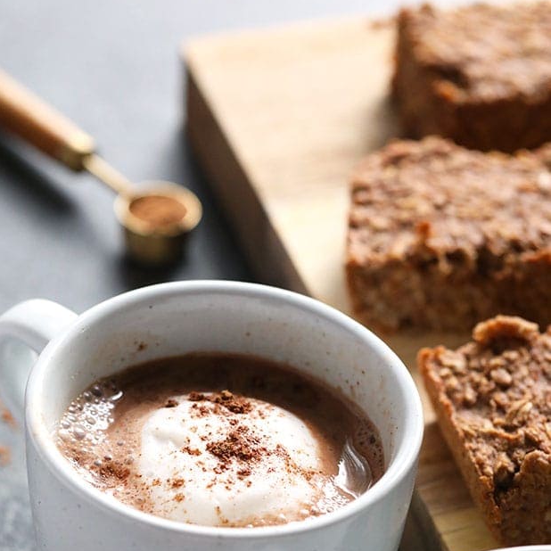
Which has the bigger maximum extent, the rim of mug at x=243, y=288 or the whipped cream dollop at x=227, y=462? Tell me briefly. That would be the rim of mug.
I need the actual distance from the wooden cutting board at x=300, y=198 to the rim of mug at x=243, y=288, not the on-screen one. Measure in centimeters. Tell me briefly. Straight line: 14.3cm.
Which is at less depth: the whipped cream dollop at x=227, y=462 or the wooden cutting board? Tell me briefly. Looks like the whipped cream dollop.
